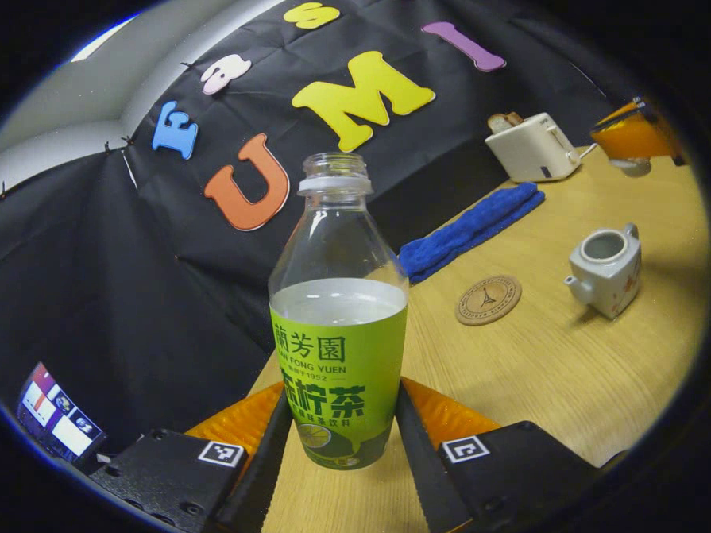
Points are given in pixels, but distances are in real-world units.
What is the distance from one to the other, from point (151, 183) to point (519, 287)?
49.34 inches

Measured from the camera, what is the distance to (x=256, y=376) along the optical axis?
2.469 ft

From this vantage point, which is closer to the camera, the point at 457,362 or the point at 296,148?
the point at 457,362

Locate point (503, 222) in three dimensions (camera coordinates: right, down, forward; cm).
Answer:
(28.3, -9.9, 42.1)

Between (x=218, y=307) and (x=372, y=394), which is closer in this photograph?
(x=372, y=394)

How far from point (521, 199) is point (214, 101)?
43.21 inches

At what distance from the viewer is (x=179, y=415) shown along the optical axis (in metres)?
0.482

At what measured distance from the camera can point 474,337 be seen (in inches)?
10.14

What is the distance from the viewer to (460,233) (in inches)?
18.10

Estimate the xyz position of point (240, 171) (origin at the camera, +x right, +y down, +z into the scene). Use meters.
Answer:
(-0.379, -0.370, 0.736)

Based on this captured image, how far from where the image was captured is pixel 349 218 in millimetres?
103

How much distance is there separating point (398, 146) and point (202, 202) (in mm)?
691

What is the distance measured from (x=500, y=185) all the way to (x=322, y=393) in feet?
2.615

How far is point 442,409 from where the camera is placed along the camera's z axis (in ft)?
0.315

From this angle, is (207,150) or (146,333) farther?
(207,150)

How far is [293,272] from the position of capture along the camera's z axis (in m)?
0.098

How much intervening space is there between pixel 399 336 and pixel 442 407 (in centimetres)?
4.8

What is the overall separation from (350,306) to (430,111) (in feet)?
2.576

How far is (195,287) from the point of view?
2.586ft

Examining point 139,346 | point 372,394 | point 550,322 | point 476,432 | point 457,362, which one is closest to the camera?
point 476,432

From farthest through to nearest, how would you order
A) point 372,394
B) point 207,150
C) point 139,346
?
point 207,150 > point 139,346 > point 372,394

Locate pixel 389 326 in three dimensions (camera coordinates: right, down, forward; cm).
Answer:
(1.4, 2.6, 9.6)

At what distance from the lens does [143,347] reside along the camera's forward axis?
529mm
